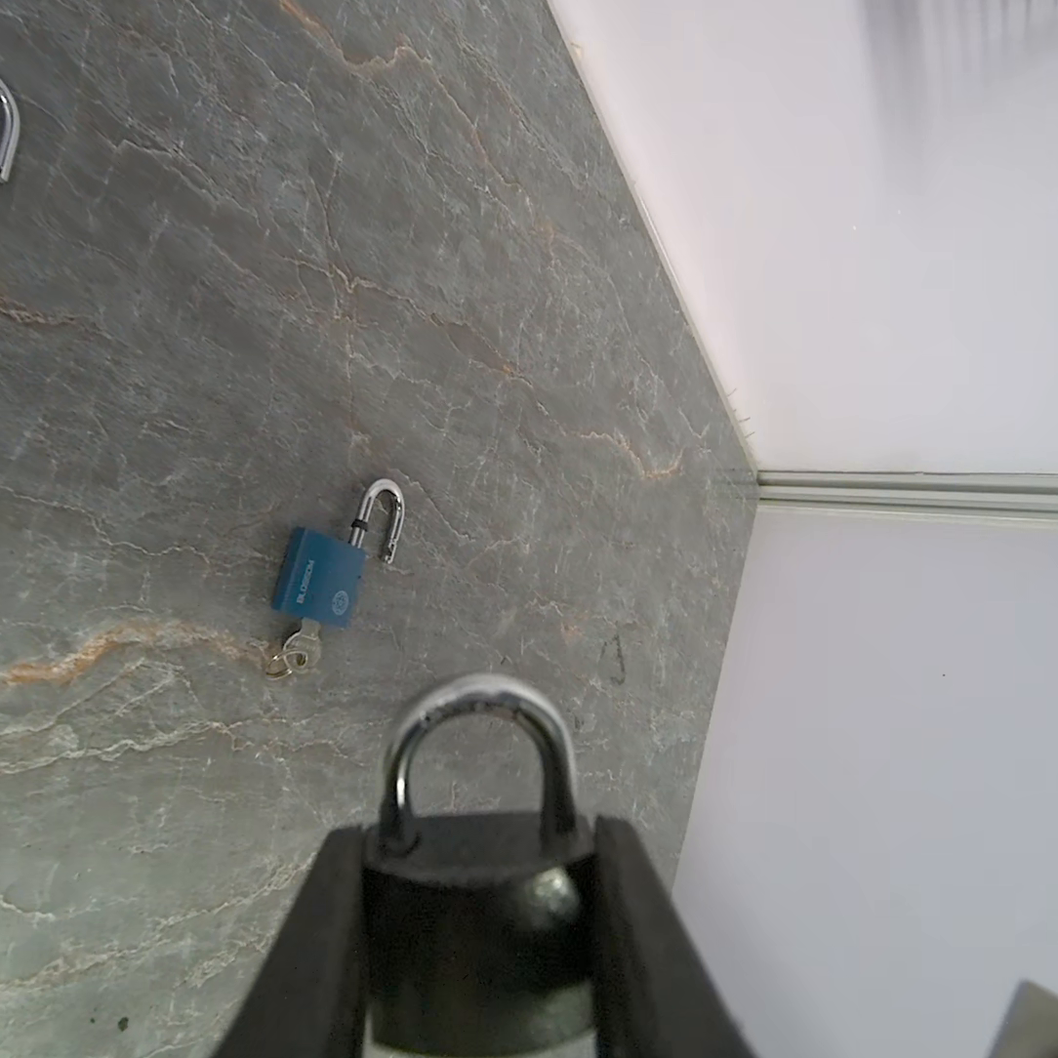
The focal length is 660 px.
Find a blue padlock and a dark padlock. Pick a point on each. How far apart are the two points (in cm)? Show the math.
Blue padlock: pixel (319, 581), depth ≈ 28.6 cm
Dark padlock: pixel (475, 885), depth ≈ 7.8 cm
Difference in the image plane ≈ 6.5 cm
Depth difference = 28.6 - 7.8 = 20.8 cm
Distance = √(difference in the image plane² + depth difference²) = √(6.5² + 20.8²) = 21.8 cm
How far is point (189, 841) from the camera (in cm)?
26.0
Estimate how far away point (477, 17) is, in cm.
37.1
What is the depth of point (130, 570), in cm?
23.9
